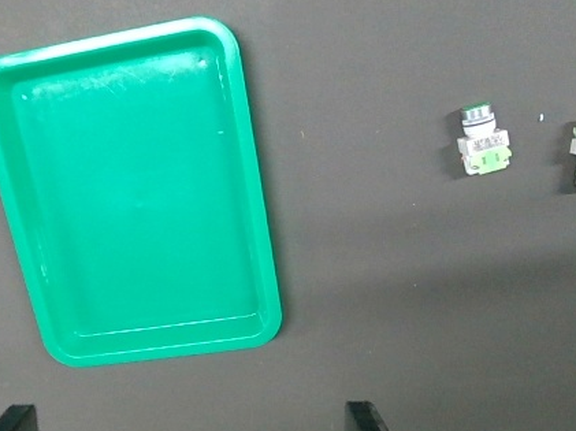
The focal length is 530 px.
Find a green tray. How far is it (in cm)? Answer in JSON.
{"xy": [118, 133], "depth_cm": 53.9}
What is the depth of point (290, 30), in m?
0.50
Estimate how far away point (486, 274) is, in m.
0.54
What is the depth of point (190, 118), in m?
0.53
